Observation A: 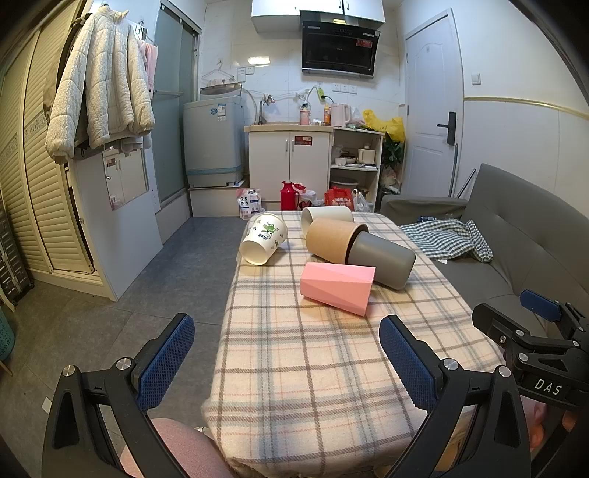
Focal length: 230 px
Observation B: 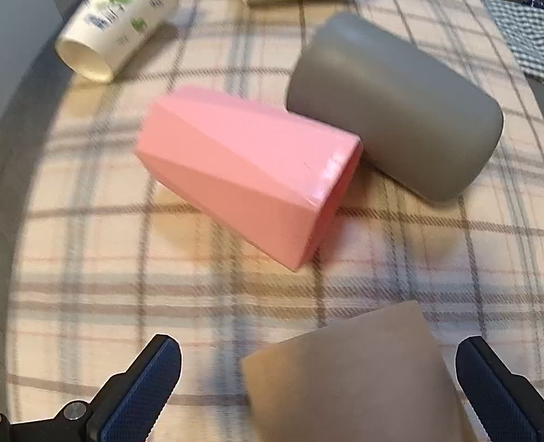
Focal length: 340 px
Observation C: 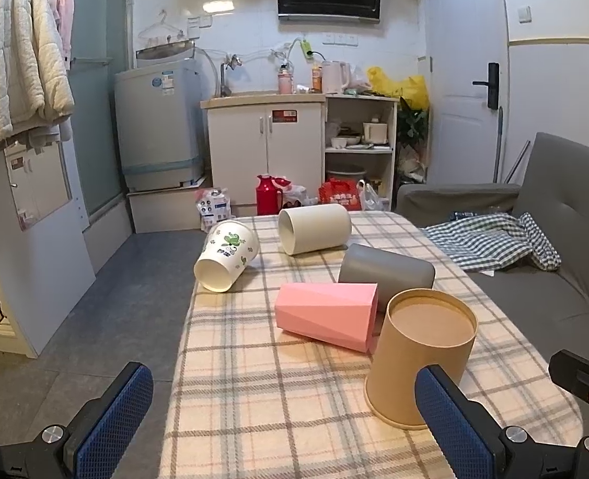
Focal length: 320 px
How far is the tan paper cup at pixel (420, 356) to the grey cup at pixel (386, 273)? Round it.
15 cm.
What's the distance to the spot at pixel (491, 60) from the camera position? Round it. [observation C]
126 cm.
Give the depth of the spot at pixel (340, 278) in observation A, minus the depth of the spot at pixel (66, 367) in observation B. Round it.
13 cm.
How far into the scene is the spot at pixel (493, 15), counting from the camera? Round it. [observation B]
57 cm.
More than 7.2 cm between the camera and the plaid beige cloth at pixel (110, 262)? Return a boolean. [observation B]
True
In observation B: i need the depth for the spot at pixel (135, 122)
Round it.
21 cm.
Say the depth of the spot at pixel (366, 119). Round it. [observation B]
15 cm.
